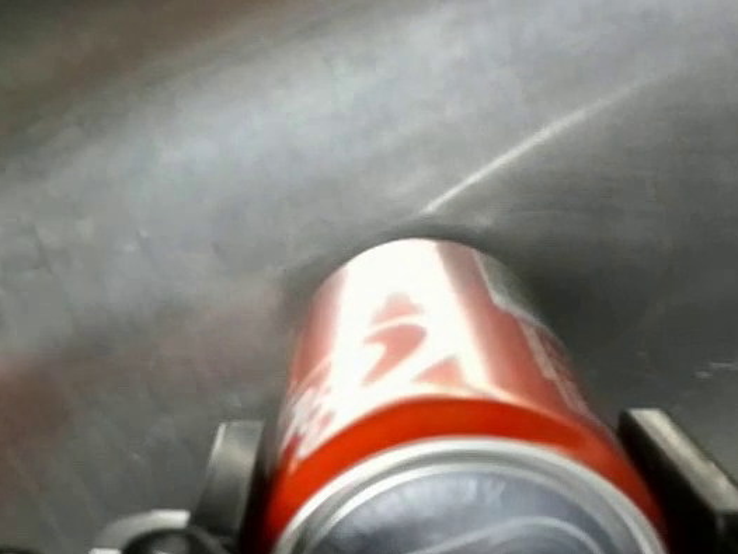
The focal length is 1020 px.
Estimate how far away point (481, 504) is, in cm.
13.2
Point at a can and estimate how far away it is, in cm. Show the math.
Location: (456, 533)
Edges: (280, 431), (655, 520)
Apparent span = √((655 - 280)² + (520 - 431)²) = 385 px
Physical span ≈ 5.3 cm
Depth = focal length × physical span / apparent span = 1020 × 5.3 / 385 = 14.0 cm
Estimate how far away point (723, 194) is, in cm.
21.0
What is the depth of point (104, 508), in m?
0.253
